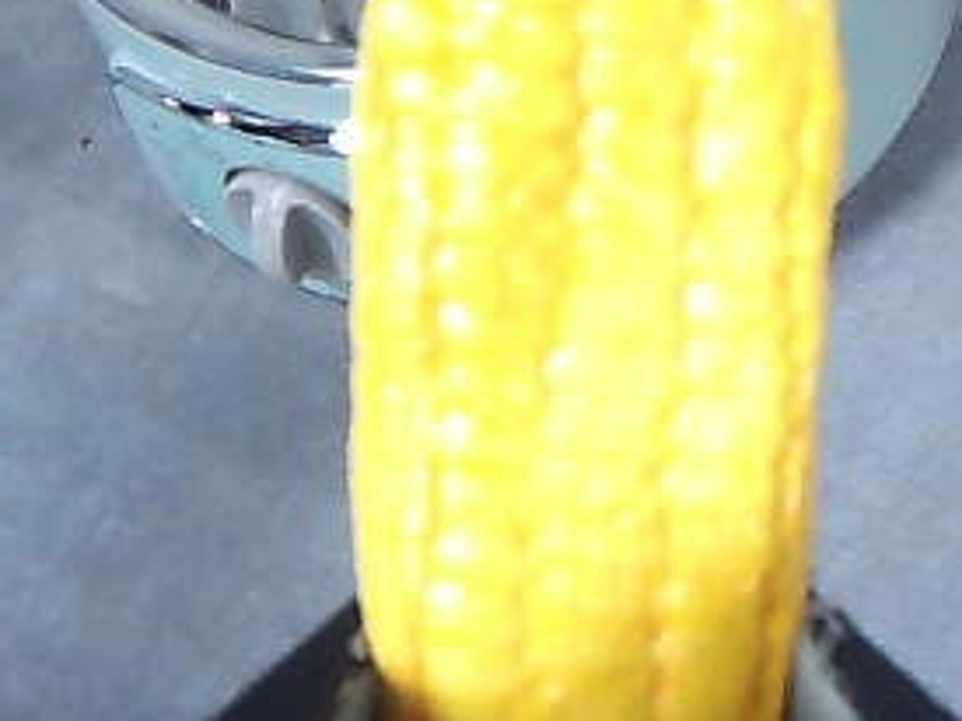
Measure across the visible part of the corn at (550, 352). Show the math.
Actual size: about 3.3 cm
Opposite edges: (354, 348), (815, 358)
Size in pixels = sqrt((815 - 354)^2 + (358 - 348)^2) = 461 px
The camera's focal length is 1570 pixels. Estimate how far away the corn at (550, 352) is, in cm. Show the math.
Depth = focal length * actual size / size in pixels = 1570 * 3.3 / 461 = 11.2 cm
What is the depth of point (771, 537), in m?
0.111
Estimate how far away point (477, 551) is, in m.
0.110
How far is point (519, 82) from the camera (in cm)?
10.9
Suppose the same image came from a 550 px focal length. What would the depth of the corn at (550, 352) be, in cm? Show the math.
Depth = focal length * actual size / size in pixels = 550 * 3.3 / 461 = 3.9 cm
